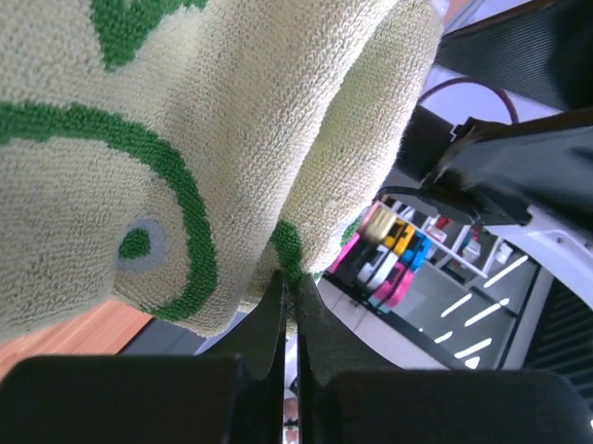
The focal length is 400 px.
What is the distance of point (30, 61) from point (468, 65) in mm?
166

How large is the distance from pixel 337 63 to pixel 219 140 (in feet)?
0.123

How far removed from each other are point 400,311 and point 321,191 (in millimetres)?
4088

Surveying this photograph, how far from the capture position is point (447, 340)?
3974mm

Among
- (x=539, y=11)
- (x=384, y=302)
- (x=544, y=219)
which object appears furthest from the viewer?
(x=384, y=302)

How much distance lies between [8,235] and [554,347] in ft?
14.438

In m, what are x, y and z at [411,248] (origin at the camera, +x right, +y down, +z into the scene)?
(1.091, 0.250, 3.819)

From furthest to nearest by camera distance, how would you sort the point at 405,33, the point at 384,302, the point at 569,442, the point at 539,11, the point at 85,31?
the point at 384,302
the point at 539,11
the point at 405,33
the point at 85,31
the point at 569,442

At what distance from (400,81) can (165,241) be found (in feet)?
0.275

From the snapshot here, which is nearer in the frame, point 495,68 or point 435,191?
point 495,68

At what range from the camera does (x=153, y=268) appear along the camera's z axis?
0.127 meters

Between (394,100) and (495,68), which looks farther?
(495,68)

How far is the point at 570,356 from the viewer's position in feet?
11.096

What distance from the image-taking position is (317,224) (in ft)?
0.424

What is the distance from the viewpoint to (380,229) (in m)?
4.013

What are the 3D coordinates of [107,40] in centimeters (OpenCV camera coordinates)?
(-3.4, -3.3, 7.2)

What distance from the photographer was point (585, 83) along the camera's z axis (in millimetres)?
174

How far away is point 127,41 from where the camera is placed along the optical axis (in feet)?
0.249

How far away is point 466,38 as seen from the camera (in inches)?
6.45

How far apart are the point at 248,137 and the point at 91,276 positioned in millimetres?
59

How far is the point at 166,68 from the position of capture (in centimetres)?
9.2

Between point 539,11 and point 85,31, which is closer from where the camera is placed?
point 85,31

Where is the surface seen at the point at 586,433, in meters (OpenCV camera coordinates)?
(0.022, 0.016, 0.030)
